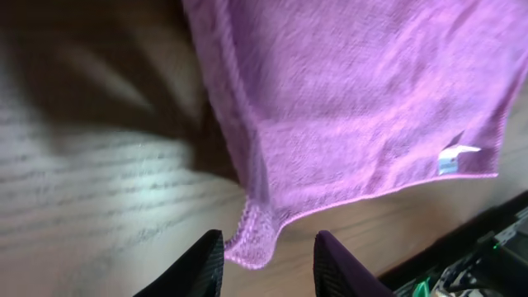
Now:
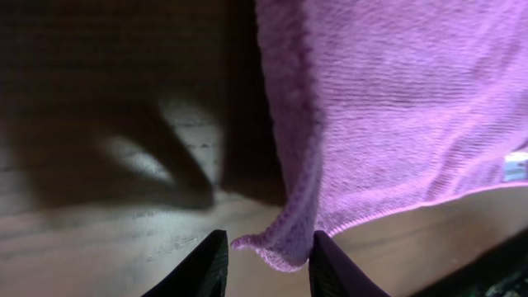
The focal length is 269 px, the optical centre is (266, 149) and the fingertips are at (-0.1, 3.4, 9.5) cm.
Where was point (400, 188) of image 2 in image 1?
[340, 184]
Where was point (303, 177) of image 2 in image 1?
[251, 181]
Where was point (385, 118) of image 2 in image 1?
[314, 127]
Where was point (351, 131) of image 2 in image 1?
[284, 139]
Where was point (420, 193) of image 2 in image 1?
[359, 187]
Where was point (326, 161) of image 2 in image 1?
[266, 164]
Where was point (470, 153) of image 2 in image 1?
[399, 152]
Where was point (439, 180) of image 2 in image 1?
[376, 175]
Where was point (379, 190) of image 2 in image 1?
[319, 186]
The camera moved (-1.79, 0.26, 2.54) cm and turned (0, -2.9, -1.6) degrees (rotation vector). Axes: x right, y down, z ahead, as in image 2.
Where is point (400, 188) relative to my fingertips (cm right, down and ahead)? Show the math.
In image 1: (340, 184)
Lens distortion: small
Without the rotation = (340, 184) rotated by (0, 2.9, 1.6) degrees = (354, 187)
Disparity in x = 354 − 400 = -46 px
Pixels from centre = 354 − 266 = 88 px
Depth = (focal length × move right − pixels from centre × move ahead) / disparity = (269 × (-1.79) − 88 × 2.54) / (-46) = (-481.51 − 223.52) / (-46) = -705.03 / (-46) = 15.3 cm
Right of the camera = (x − centre x) × depth / focal length = (400 − 266) × 15.3 / 269 = 7.6 cm
Down from the camera = (y − centre y) × depth / focal length = (188 − 149) × 15.3 / 269 = 2.2 cm
Offset = (right, down, depth) − fingertips = (7.6, 2.2, 15.3) − (-0.1, 3.4, 9.5) = (7.7, -1.2, 5.8) cm
Would the fingertips close on that exact spot? no
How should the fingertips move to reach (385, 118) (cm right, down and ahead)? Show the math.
In image 1: (314, 127)
Lens distortion: small
Without the rotation = (314, 127) rotated by (0, 2.9, 1.6) degrees = (329, 128)
Disparity in x = 329 − 385 = -56 px
Pixels from centre = 329 − 266 = 63 px
Depth = (focal length × move right − pixels from centre × move ahead) / disparity = (269 × (-1.79) − 63 × 2.54) / (-56) = (-481.51 − 160.02) / (-56) = -641.53 / (-56) = 11.5 cm
Right of the camera = (x − centre x) × depth / focal length = (385 − 266) × 11.5 / 269 = 5.1 cm
Down from the camera = (y − centre y) × depth / focal length = (118 − 149) × 11.5 / 269 = -1.3 cm
Offset = (right, down, depth) − fingertips = (5.1, -1.3, 11.5) − (-0.1, 3.4, 9.5) = (5.2, -4.7, 2.0) cm
Would the fingertips close on that exact spot? no
